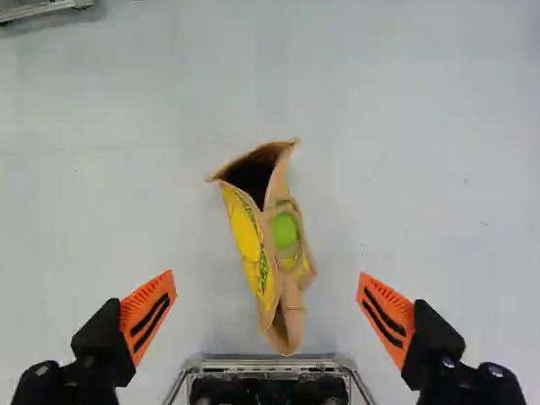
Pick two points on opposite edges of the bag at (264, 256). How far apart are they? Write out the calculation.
Real span ≈ 43.9 cm
Edges: (251, 152), (277, 353)
Span in pixels = √((277 − 251)² + (353 − 152)²) = 203 px
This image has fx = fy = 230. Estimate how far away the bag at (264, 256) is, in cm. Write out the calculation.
Depth = focal length × real span / span in pixels = 230 × 43.9 / 203 = 49.7 cm
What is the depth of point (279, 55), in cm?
75.9
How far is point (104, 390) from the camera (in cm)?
9.3
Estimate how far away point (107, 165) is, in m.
0.785
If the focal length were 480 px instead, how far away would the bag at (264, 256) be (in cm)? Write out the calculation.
Depth = focal length × real span / span in pixels = 480 × 43.9 / 203 = 103.8 cm
